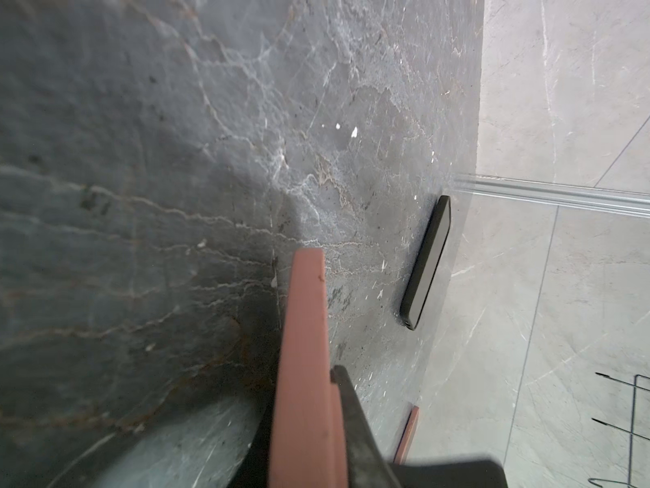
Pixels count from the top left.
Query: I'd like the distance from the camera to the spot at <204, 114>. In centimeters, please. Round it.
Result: 7 centimeters
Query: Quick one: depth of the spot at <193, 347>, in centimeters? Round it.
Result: 8 centimeters
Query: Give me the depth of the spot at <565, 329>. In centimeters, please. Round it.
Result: 61 centimeters
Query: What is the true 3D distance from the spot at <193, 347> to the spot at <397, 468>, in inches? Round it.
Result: 5 inches
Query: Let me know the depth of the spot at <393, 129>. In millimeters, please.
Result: 175 millimeters
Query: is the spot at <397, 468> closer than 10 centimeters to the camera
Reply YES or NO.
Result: NO
